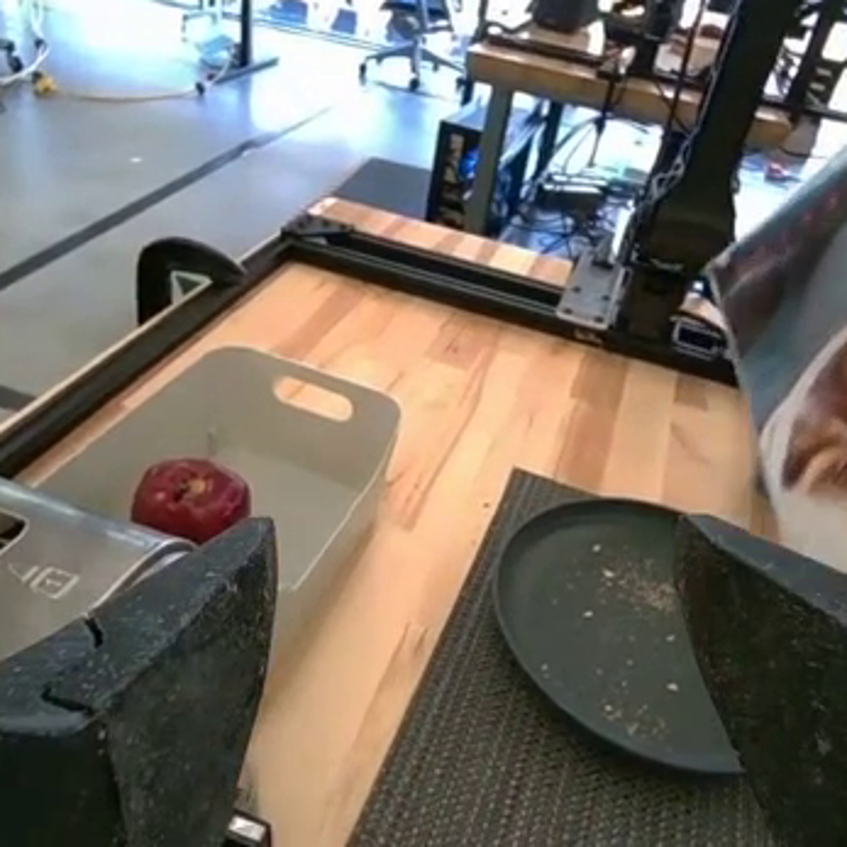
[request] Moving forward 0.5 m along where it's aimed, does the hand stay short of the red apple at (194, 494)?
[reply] no
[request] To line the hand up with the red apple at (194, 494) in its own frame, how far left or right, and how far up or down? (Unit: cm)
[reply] 12.0 left, 12.2 down
